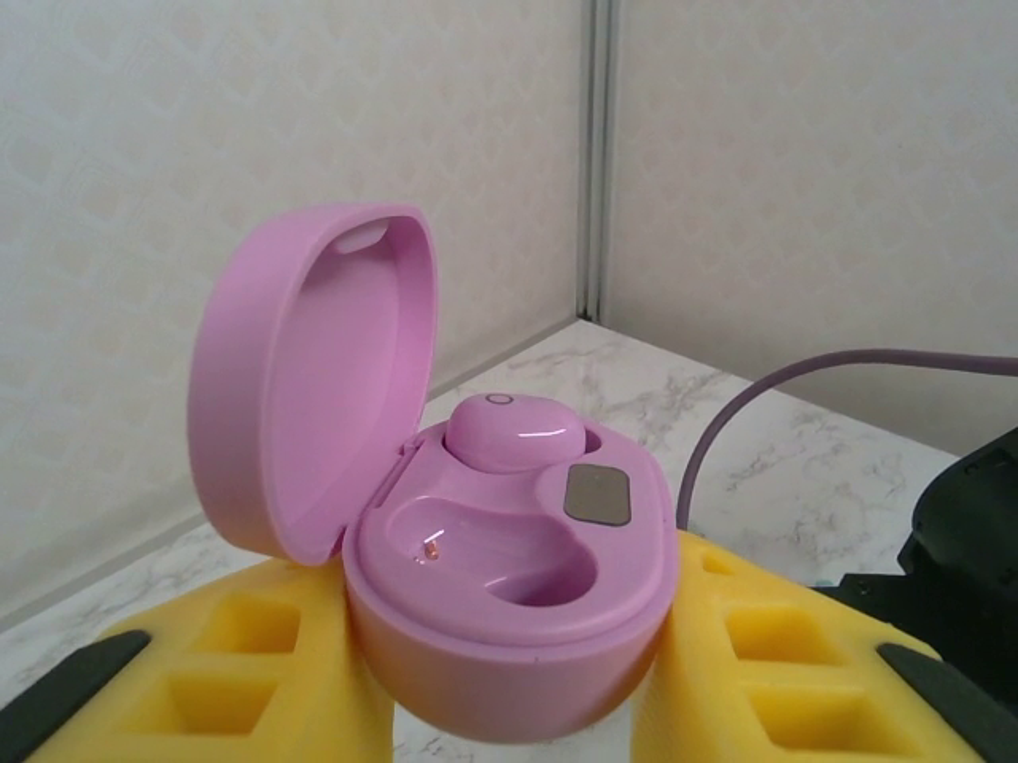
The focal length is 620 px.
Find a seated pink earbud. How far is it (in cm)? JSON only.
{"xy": [512, 433], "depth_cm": 8.9}
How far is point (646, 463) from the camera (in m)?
0.093
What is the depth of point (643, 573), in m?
0.067
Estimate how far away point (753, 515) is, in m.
0.568
